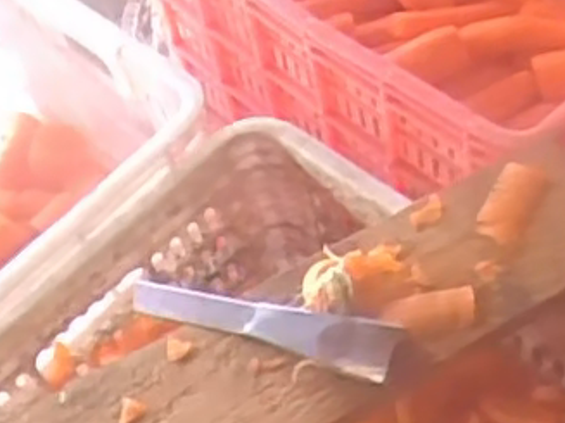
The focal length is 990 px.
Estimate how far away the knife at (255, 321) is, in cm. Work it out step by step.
Edges: (132, 290), (393, 355)
True size across the line of sight: about 15.5 cm
Size in pixels = sqrt((393 - 132)^2 + (355 - 290)^2) = 269 px
Distance from the camera = focal length * true size / size in pixels = 990 * 15.5 / 269 = 57.0 cm
